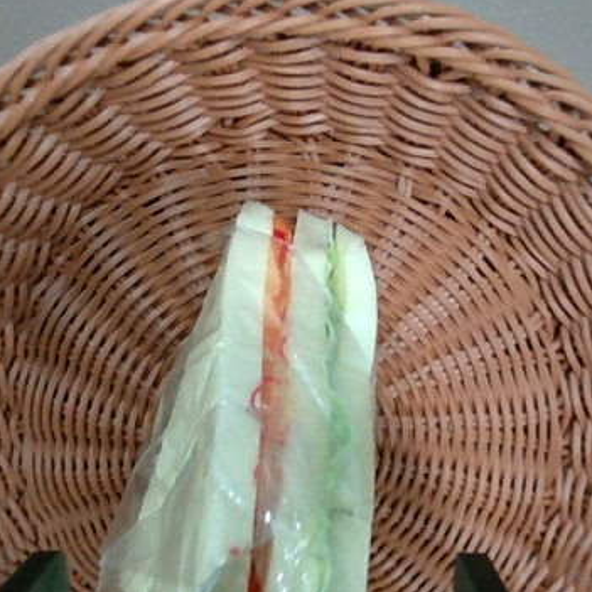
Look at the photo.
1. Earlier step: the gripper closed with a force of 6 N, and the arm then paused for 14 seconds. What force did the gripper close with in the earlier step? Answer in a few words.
6 N
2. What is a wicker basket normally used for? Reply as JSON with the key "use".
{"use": "holding or carrying things"}
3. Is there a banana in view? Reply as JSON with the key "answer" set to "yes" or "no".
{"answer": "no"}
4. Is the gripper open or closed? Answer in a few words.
It is open.
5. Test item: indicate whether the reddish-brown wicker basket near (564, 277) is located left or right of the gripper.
Right, as far as I can tell.
